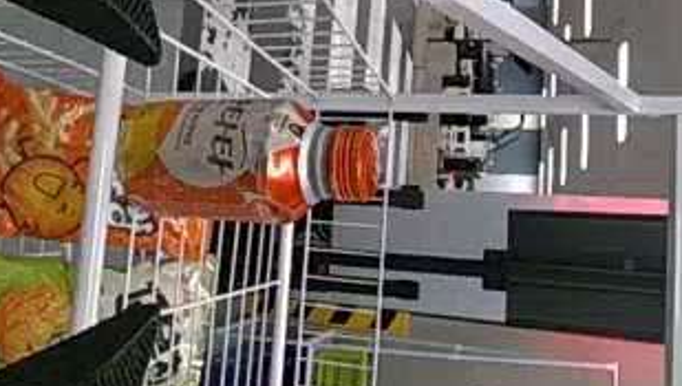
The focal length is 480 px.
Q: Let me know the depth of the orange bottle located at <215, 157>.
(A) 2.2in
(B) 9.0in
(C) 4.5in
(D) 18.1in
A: (B)
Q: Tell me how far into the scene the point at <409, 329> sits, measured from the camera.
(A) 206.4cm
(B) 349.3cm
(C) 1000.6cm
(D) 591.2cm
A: (A)
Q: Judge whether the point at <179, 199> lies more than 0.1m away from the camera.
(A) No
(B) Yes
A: (B)
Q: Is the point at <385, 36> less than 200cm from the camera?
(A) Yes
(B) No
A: (B)
